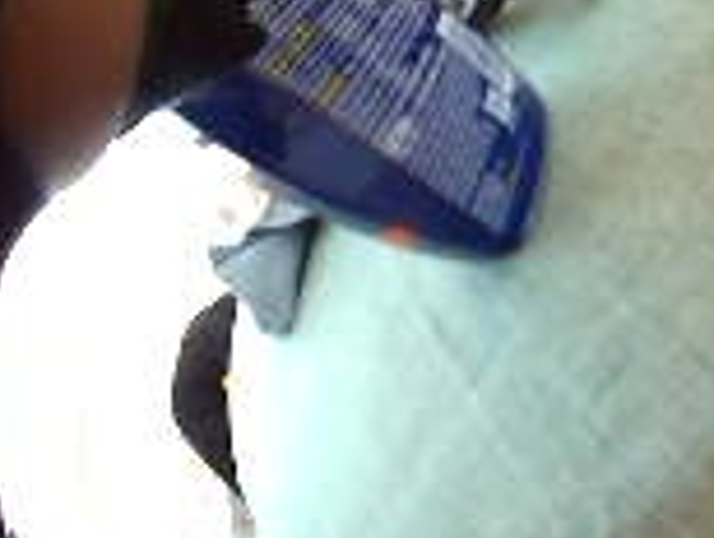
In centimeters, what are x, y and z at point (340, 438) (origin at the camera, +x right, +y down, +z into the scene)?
(-1.5, 9.1, 20.1)

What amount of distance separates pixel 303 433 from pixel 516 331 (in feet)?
0.62

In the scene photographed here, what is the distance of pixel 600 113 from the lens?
0.11m

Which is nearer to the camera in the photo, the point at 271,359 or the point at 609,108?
the point at 609,108

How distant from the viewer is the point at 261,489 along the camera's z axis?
32.6 cm

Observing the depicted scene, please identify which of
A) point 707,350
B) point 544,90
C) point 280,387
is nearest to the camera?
point 707,350

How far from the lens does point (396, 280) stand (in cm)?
19.7

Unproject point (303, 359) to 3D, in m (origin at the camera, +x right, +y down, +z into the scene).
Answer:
(-0.042, 0.065, 0.283)

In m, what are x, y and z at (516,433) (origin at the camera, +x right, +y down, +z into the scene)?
(0.044, 0.050, 0.099)

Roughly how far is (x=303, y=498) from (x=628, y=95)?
0.29 metres

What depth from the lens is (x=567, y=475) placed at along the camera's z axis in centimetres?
8.0

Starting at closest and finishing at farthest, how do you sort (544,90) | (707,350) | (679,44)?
(707,350)
(679,44)
(544,90)

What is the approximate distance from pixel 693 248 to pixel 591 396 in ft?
0.16

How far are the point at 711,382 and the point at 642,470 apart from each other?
27mm

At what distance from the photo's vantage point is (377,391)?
7.03 inches

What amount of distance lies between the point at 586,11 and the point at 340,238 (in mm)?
218

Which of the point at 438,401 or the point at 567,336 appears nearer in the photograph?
the point at 567,336

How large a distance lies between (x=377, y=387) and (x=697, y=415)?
0.467 feet

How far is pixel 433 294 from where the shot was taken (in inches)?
6.46

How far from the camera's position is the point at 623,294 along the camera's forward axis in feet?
0.27

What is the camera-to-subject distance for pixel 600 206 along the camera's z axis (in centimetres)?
9.7

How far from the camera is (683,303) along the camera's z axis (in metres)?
0.07

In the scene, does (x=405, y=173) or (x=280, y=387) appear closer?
(x=405, y=173)
